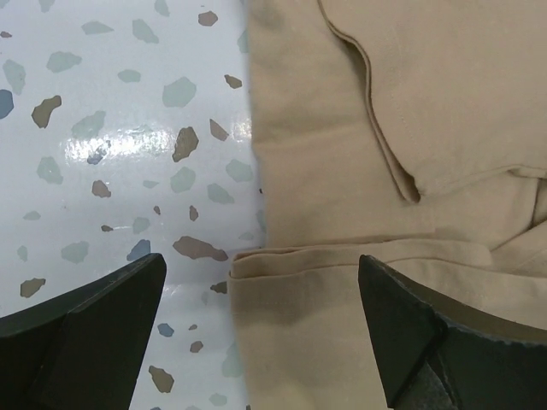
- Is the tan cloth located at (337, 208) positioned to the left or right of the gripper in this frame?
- Going by the photo, right.
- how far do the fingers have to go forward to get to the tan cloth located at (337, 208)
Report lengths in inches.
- That'd be 2.0 in.
